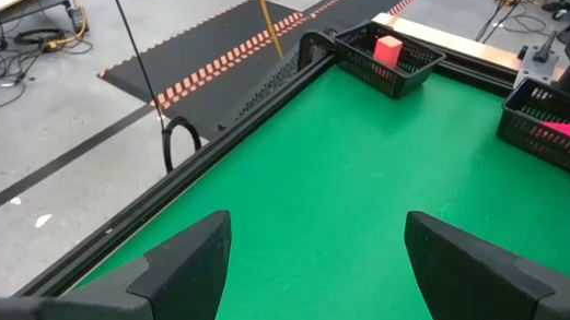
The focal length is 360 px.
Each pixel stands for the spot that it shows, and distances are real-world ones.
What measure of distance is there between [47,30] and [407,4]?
8.818ft

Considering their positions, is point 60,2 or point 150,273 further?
point 60,2

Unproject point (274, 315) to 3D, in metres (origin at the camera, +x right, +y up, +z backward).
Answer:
(-0.010, -0.141, -0.318)

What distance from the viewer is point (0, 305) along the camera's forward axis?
35 mm

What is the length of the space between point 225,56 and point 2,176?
4.377 feet

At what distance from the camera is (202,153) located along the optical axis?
439 mm

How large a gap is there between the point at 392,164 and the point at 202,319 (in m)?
0.413

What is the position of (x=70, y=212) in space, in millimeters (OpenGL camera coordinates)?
(-872, -214, -1427)

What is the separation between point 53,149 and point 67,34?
1167 millimetres

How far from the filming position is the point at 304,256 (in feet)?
1.187

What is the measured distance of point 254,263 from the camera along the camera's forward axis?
35.3 centimetres

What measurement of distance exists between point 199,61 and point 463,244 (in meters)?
2.280

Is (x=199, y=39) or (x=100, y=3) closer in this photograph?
(x=199, y=39)

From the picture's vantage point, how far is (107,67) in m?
2.190

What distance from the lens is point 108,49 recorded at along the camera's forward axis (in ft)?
7.659

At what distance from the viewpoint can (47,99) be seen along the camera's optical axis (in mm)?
1942

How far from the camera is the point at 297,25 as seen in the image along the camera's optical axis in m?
2.578

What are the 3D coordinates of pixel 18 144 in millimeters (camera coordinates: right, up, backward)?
(-1283, 73, -1692)

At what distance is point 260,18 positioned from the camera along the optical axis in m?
2.642

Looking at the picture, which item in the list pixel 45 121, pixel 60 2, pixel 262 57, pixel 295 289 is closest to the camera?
pixel 295 289

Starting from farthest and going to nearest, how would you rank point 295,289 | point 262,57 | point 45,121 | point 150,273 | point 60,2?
point 60,2, point 262,57, point 45,121, point 295,289, point 150,273

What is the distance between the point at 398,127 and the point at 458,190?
128 millimetres
